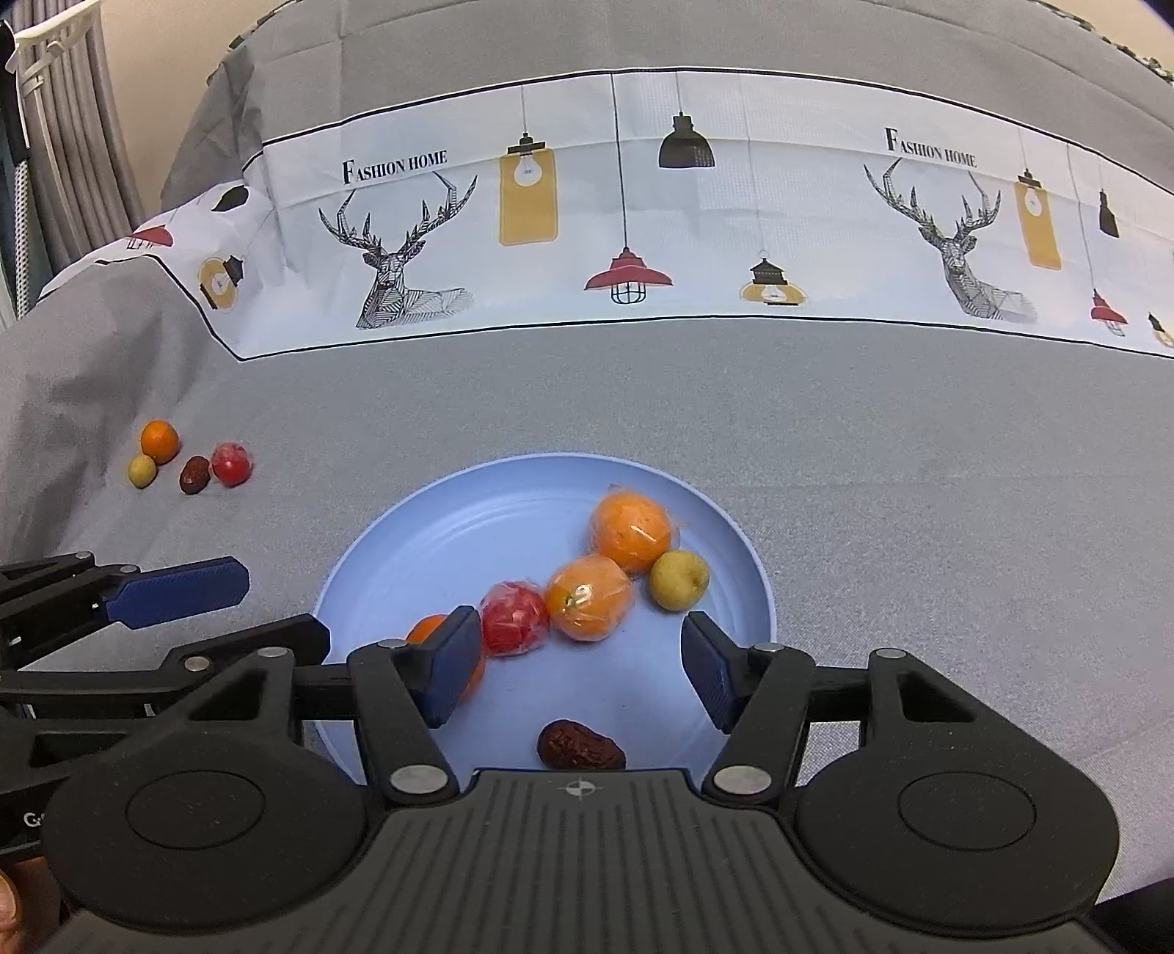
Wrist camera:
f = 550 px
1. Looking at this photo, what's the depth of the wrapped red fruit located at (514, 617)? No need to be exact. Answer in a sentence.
The wrapped red fruit located at (514, 617) sits about 22cm away.
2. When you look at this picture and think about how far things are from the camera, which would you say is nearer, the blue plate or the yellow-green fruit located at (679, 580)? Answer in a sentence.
The yellow-green fruit is in front.
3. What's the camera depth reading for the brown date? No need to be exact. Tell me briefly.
Close to 18cm.
